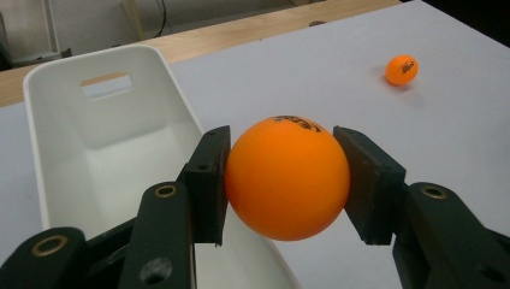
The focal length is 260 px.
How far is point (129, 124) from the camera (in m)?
0.269
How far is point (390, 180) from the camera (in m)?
0.072
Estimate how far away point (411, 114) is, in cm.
33.9
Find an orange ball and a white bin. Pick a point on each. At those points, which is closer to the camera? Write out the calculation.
Orange ball: pixel (402, 65), depth ~ 34.6 cm
White bin: pixel (116, 129), depth ~ 26.5 cm
Comparison: 26.5 < 34.6
Closer to the camera: white bin
